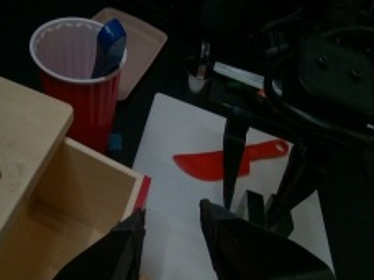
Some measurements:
If I'm looking through this camera, how far away is the red toy knife at pixel 210,166?
A) 0.36 m B) 1.17 m C) 0.65 m D) 2.12 m
A

Before I go further, how long is the blue knife at pixel 110,41?
A) 0.18 m B) 0.02 m C) 0.05 m D) 0.09 m
C

How much distance separates the camera from the blue knife at pixel 110,41?
A) 0.10 m B) 0.05 m C) 0.21 m D) 0.43 m
C

